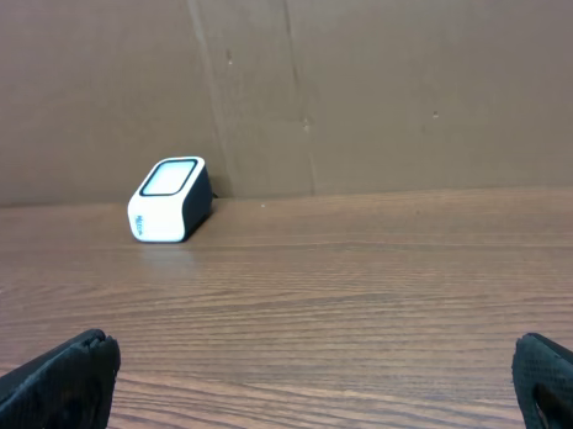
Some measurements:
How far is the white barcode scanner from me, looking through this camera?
555 mm.
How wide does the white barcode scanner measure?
115 mm.
